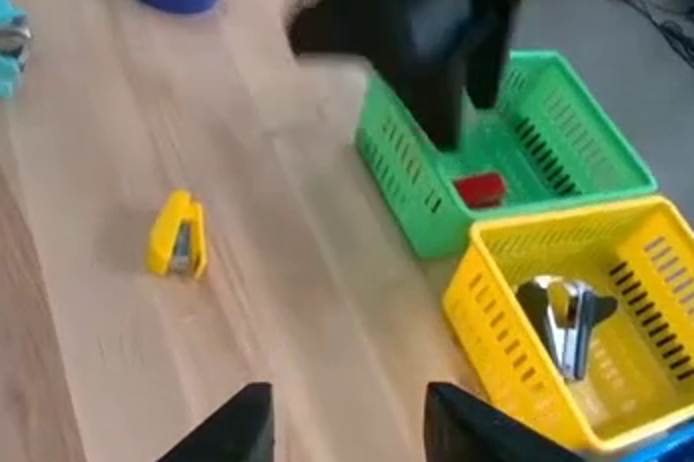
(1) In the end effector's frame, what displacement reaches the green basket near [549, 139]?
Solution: Go 152 mm to the right, 5 mm up and 330 mm forward.
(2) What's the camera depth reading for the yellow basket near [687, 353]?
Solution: I'd say 358 mm.
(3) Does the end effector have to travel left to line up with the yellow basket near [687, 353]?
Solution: no
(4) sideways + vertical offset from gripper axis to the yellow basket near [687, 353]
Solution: To center the yellow basket near [687, 353] on the tool axis, the gripper moves 207 mm to the right and 100 mm down.
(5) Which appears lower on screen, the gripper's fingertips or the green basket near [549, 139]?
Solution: In the image, the gripper's fingertips appear lower than the green basket near [549, 139].
